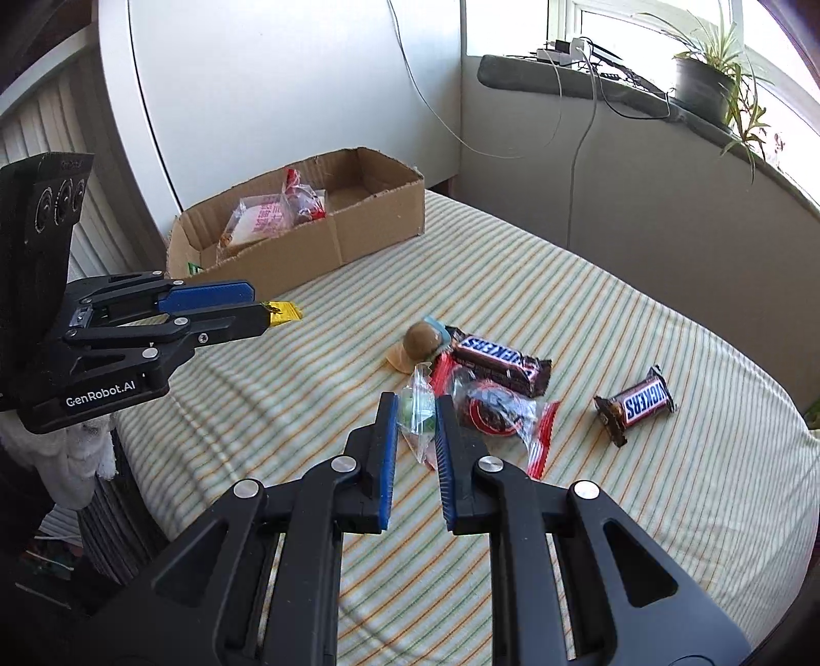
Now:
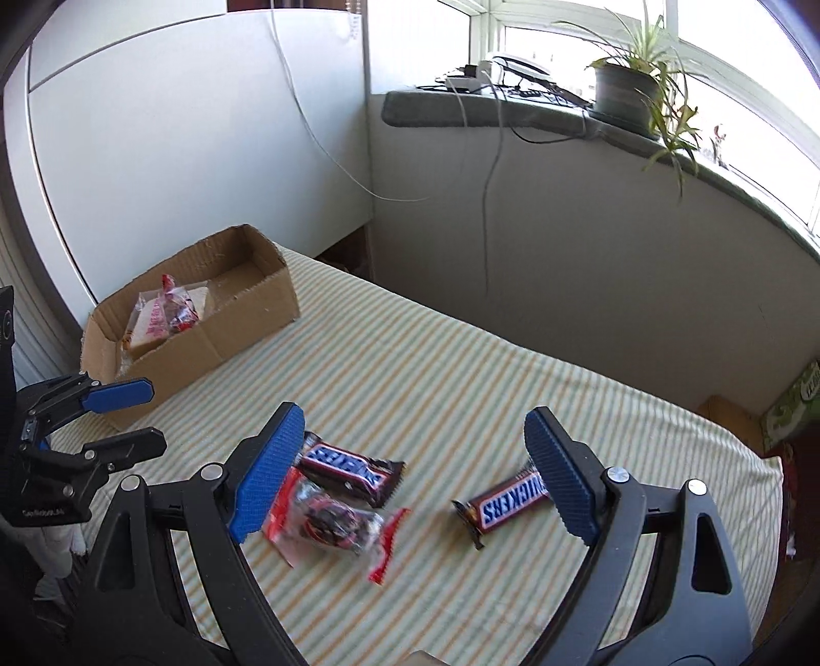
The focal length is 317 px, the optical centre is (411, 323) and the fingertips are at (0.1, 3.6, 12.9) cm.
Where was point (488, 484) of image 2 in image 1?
[620, 388]
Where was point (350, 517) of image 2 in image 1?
[515, 402]
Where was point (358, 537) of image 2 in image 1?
[522, 424]
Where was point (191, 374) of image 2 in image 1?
[306, 275]
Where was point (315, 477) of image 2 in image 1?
[471, 367]
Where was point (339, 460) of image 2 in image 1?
[495, 351]
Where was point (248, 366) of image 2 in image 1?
[373, 269]
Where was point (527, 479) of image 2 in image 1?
[654, 383]
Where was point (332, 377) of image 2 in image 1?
[469, 283]
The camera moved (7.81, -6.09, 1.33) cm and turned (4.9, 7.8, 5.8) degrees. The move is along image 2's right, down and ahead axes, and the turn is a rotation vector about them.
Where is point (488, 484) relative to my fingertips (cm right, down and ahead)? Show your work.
Match in image 1: (620, 388)
Lens distortion: too large to triangulate
Depth by eye ≈ 19.6 cm
Right of the camera ≈ 5.3 cm
Down from the camera ≈ 11.3 cm
From the fingertips = (right, down, depth) − fingertips = (5.3, 11.3, 19.6) − (0.1, 3.6, 12.9) = (5.2, 7.7, 6.7) cm
Between the fingers? no
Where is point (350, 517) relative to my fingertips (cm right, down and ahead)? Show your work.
Match in image 1: (515, 402)
Lens distortion: too large to triangulate
Depth by eye ≈ 16.0 cm
Right of the camera ≈ -3.7 cm
Down from the camera ≈ 11.6 cm
From the fingertips = (right, down, depth) − fingertips = (-3.7, 11.6, 16.0) − (0.1, 3.6, 12.9) = (-3.8, 8.0, 3.1) cm
Between the fingers? no
